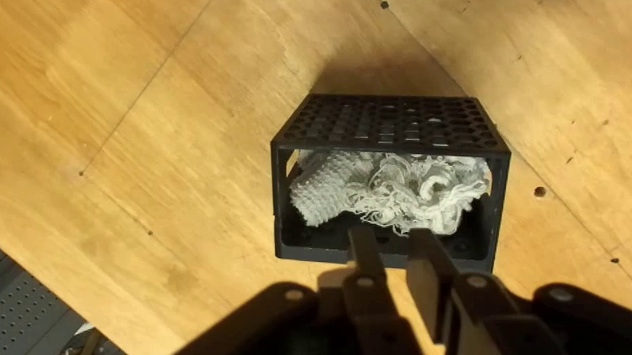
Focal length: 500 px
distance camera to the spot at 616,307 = 4.6 inches
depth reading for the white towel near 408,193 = 12.0 inches
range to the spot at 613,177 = 15.8 inches
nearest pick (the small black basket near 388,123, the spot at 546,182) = the small black basket near 388,123
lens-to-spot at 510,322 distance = 4.1 inches
